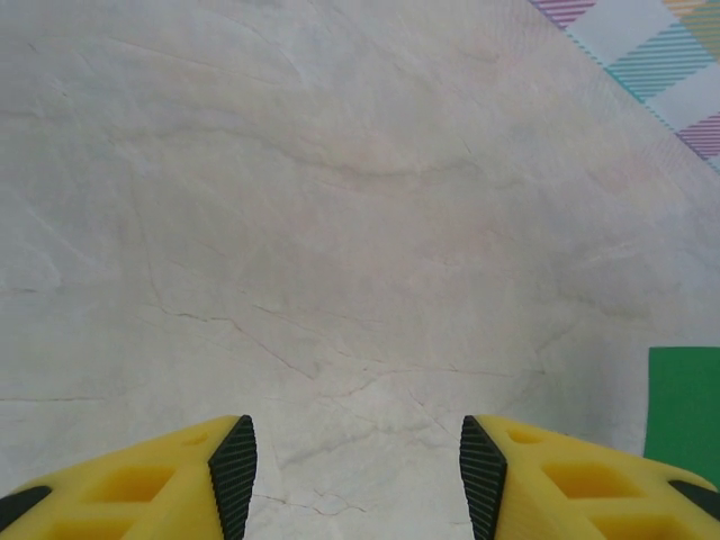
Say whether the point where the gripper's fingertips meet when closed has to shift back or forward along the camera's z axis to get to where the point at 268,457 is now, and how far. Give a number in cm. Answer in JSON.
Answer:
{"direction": "forward", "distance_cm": 14.6}

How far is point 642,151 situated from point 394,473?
1.749 ft

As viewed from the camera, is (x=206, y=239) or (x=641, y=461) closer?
(x=641, y=461)

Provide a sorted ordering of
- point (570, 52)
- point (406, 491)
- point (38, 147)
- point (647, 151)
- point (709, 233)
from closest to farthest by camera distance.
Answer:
1. point (38, 147)
2. point (406, 491)
3. point (570, 52)
4. point (647, 151)
5. point (709, 233)

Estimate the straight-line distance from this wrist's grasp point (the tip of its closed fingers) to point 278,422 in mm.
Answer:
167

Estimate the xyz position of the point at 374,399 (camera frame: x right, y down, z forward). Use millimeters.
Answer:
(13, 81, 280)

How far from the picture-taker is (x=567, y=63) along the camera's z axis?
0.518 metres

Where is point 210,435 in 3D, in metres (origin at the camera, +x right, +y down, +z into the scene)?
(-0.026, 0.029, 0.079)

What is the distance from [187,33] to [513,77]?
325 millimetres

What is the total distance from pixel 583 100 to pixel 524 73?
0.104 m

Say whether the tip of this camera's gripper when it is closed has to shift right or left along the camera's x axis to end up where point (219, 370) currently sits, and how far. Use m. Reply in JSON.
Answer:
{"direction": "left", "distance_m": 0.073}

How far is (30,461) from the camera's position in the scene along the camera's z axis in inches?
7.43

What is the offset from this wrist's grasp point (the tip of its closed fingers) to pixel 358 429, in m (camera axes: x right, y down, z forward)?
(0.002, 0.061, 0.177)

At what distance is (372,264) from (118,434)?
0.178 m

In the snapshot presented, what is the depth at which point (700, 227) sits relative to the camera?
59.7 cm

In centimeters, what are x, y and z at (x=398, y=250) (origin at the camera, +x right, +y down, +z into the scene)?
(3.3, -1.5, 32.0)

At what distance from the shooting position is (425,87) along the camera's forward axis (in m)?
0.378

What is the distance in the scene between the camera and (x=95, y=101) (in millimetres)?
239

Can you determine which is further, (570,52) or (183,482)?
(570,52)

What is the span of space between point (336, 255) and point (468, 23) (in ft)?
0.990

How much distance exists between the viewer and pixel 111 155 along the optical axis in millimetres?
236

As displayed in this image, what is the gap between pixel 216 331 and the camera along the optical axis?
0.793 feet

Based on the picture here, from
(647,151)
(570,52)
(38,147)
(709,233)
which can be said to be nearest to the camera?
(38,147)

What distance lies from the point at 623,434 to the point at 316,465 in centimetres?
31.1

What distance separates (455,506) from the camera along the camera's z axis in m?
0.291

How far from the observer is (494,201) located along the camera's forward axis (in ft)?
1.270

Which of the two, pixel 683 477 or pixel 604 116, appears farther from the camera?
pixel 604 116
